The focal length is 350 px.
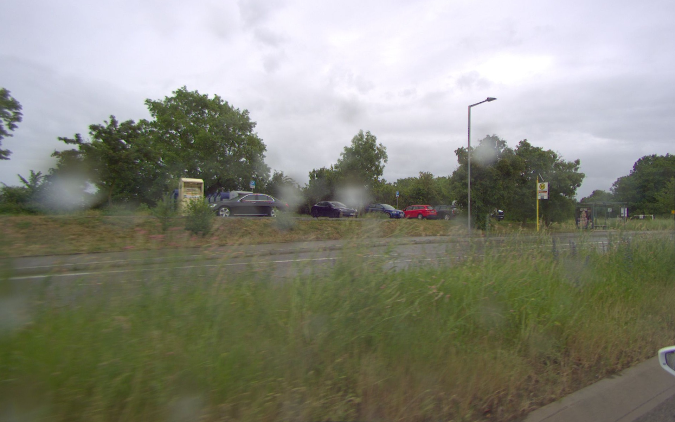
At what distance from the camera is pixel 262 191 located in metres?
32.4

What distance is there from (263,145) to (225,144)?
10.9 feet

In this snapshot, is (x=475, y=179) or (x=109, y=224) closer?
(x=109, y=224)

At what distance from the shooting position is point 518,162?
24974 mm

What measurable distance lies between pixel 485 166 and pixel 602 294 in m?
19.8

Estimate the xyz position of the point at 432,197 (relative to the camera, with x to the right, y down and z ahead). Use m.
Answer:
(11.32, -1.94, 42.27)

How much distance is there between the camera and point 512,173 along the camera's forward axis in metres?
24.9

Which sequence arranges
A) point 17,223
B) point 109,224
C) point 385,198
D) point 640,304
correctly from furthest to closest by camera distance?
point 385,198 > point 109,224 > point 17,223 > point 640,304

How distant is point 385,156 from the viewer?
29.6m

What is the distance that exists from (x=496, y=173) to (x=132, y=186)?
2814cm

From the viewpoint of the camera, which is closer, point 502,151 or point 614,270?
point 614,270

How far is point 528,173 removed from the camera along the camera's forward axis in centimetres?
2762

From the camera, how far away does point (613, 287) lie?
199 inches

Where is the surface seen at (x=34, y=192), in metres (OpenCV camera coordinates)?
(-18.46, -1.22, 20.90)

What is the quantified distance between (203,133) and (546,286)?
25744 millimetres

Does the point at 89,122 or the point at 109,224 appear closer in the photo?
the point at 109,224

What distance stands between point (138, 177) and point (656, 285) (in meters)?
30.3

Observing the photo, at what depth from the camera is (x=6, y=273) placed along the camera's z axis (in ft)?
24.7

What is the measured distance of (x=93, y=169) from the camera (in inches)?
692

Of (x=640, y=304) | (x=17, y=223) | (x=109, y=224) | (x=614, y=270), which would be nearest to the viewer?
(x=640, y=304)

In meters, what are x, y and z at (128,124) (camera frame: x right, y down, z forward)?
(-11.14, -4.52, 18.26)

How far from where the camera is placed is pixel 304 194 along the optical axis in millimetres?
35459

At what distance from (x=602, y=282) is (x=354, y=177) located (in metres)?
25.8
